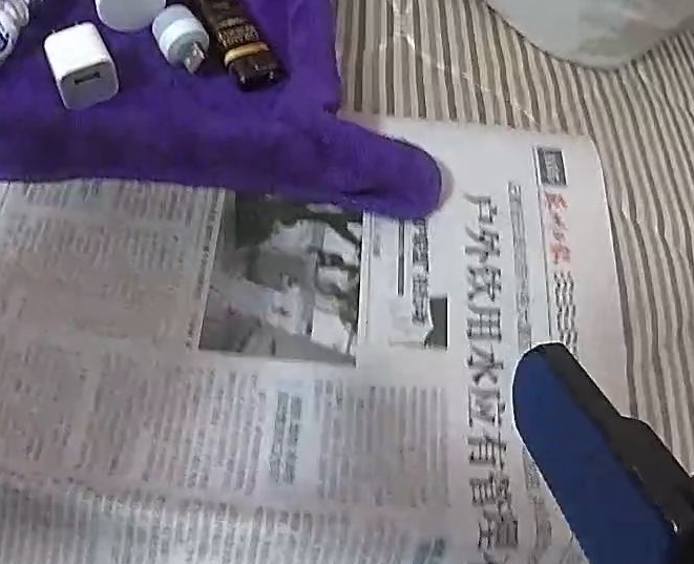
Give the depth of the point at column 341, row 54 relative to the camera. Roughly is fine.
Its depth is about 32 centimetres.
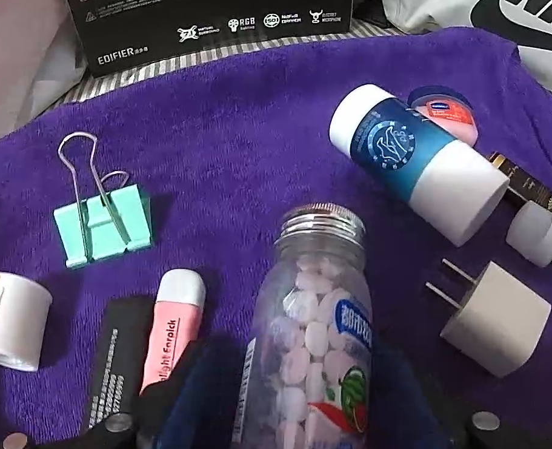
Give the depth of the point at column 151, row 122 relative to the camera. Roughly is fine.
Its depth is about 18 centimetres.
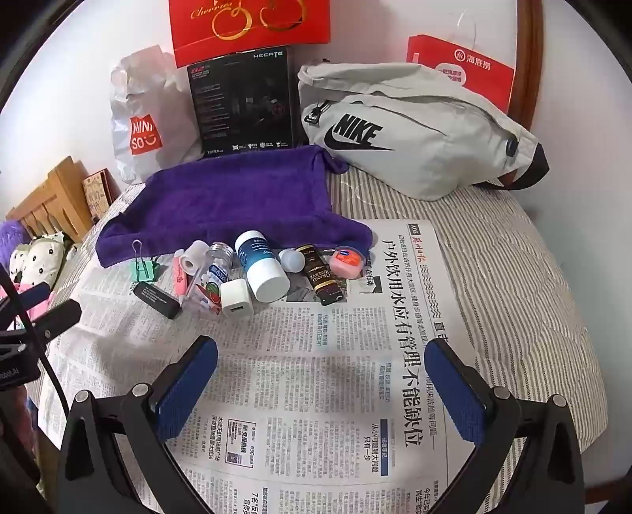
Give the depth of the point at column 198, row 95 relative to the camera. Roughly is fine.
Its depth is about 36 centimetres.
